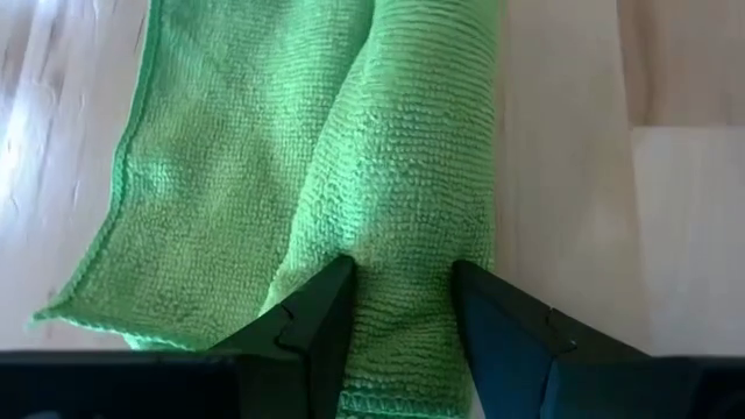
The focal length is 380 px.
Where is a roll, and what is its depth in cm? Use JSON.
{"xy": [406, 139], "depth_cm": 10.3}
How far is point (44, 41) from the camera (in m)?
0.125
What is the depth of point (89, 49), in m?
0.125
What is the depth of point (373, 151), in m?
0.103
